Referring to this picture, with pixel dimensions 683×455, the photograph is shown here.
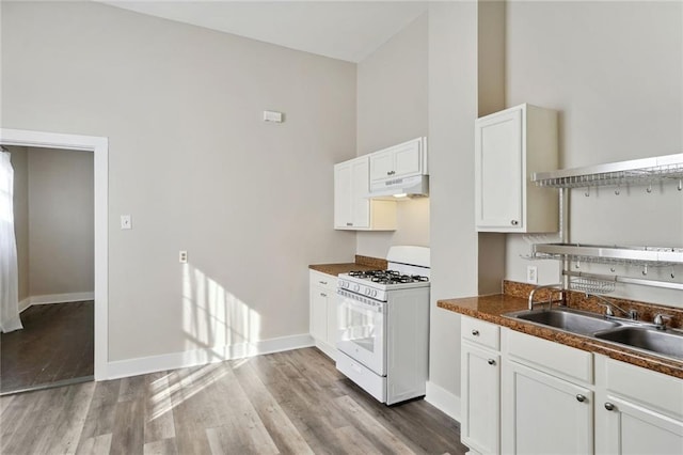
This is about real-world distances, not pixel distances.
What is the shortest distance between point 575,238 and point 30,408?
402 cm

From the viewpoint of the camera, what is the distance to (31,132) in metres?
3.18

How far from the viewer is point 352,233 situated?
4.67m

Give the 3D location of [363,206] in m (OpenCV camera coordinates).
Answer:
(0.23, -0.21, 3.93)

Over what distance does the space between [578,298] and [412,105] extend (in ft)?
7.47

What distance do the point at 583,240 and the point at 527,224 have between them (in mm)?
339

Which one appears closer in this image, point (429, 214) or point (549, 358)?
point (549, 358)

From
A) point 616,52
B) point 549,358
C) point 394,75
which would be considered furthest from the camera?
point 394,75

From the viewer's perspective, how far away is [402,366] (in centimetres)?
295

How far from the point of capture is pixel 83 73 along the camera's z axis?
3.37 m

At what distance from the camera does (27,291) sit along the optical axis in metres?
5.83

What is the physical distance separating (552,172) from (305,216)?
281 cm

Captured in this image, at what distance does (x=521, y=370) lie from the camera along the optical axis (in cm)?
191

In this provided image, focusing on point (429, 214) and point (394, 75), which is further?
point (394, 75)

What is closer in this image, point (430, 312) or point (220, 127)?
point (430, 312)

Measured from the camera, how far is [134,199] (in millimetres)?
3551

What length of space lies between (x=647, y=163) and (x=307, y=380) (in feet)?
9.56

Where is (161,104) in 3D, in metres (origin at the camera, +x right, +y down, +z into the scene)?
(-1.72, -1.18, 3.67)

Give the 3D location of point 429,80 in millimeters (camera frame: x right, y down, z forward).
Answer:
(703, -1171, 3051)

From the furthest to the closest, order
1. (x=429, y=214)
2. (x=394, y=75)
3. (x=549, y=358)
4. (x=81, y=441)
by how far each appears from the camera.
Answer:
1. (x=394, y=75)
2. (x=429, y=214)
3. (x=81, y=441)
4. (x=549, y=358)

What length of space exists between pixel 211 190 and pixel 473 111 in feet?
8.49

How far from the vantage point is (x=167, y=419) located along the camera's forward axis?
2752 millimetres

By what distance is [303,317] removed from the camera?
172 inches
